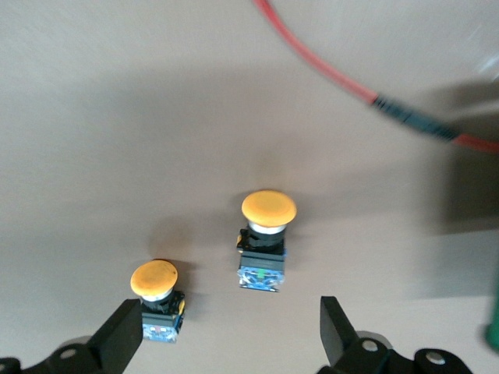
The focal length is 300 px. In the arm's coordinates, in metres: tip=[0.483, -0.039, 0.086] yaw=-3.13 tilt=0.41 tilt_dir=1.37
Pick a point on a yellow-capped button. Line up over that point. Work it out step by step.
Yellow-capped button: at (269, 208)
Spot straight below the gripper: (246, 230)
Offset right in the picture: about 0.016 m
Offset up in the picture: about 0.019 m
Picture right, in the arm's axes = (cos(yaw), sin(yaw)) = (cos(-3.13), sin(-3.13)) = (-1.000, -0.012)
Picture up, in the arm's axes = (-sin(yaw), cos(yaw)) = (0.012, -1.000)
Move = offset right * picture right + offset up * picture up = 0.016 * (-1.000, -0.012) + 0.019 * (0.012, -1.000) = (-0.016, -0.019) m
Goal = tip + move = (0.483, -0.039) + (-0.016, -0.019) = (0.467, -0.058) m
Distance to move = sqrt((-0.016)^2 + (-0.019)^2) = 0.025 m
Lined up already (within 0.02 m)? 0.025 >= 0.02, so no
